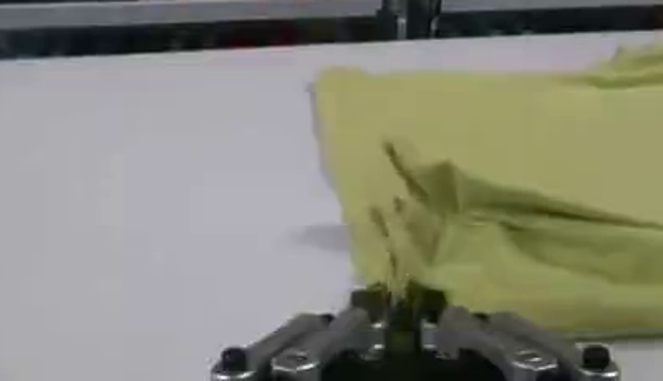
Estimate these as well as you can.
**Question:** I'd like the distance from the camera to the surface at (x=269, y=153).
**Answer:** It's about 13.6 inches away.

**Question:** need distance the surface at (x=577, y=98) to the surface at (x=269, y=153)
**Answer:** I'd say 9.9 inches.

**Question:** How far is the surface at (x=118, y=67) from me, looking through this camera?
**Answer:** Looks like 19.0 inches.

